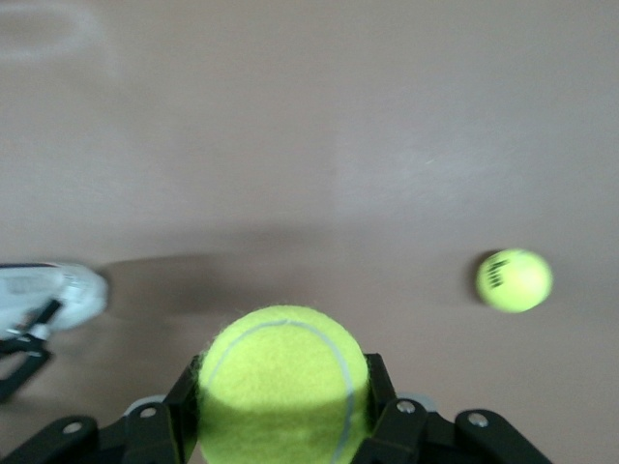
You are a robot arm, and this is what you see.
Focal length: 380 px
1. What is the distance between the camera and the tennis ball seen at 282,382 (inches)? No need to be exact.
4 inches
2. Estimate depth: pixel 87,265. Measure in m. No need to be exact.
0.49 metres
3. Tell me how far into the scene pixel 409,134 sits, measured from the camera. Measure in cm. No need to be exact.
44 centimetres
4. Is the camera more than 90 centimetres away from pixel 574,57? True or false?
false
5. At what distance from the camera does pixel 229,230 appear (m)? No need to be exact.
0.47 metres
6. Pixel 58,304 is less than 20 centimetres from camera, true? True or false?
false
